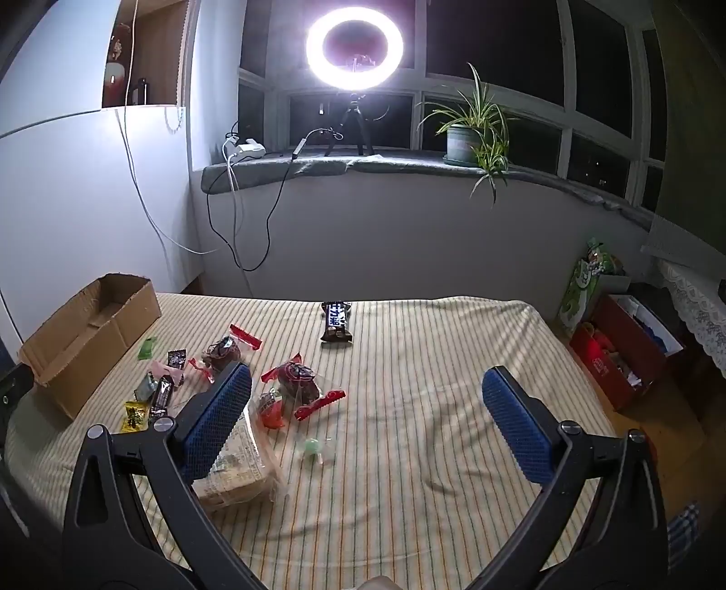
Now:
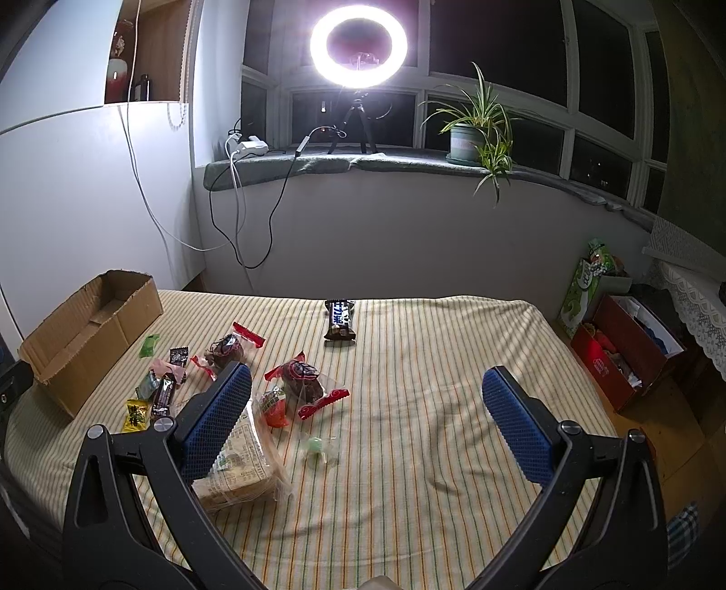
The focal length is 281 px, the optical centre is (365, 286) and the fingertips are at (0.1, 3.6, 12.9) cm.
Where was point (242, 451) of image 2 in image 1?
[238, 452]
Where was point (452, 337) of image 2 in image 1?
[449, 338]
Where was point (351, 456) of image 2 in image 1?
[348, 457]
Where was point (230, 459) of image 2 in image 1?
[226, 460]
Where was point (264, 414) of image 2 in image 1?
[261, 415]
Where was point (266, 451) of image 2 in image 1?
[262, 452]
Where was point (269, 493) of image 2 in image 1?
[265, 494]
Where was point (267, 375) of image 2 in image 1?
[264, 376]
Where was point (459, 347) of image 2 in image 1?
[456, 348]
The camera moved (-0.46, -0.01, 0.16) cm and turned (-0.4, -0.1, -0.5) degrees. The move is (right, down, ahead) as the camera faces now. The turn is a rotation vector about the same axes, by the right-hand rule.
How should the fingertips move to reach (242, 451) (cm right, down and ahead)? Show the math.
Same point in image 1: (238, 452)
Lens distortion: too large to triangulate
Estimated depth ≈ 17.5 cm
Right of the camera ≈ -9.5 cm
Down from the camera ≈ 12.8 cm
From the fingertips = (right, down, depth) - fingertips = (-9.5, 12.8, 17.5) - (0.1, 3.6, 12.9) = (-9.6, 9.2, 4.6) cm
Between the fingers? no
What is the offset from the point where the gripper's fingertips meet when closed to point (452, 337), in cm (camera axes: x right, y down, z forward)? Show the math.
Same point in image 1: (449, 338)
Lens distortion: small
With the camera's turn undone = (449, 338) rotated by (0.4, 0.1, 0.5) degrees = (449, 337)
Shift in x = 449 - 452 = -3 px, too small to triangulate
Estimated depth ≈ 35.4 cm
Right of the camera ≈ 11.6 cm
Down from the camera ≈ 6.7 cm
From the fingertips = (right, down, depth) - fingertips = (11.6, 6.7, 35.4) - (0.1, 3.6, 12.9) = (11.5, 3.1, 22.5) cm
Between the fingers? no
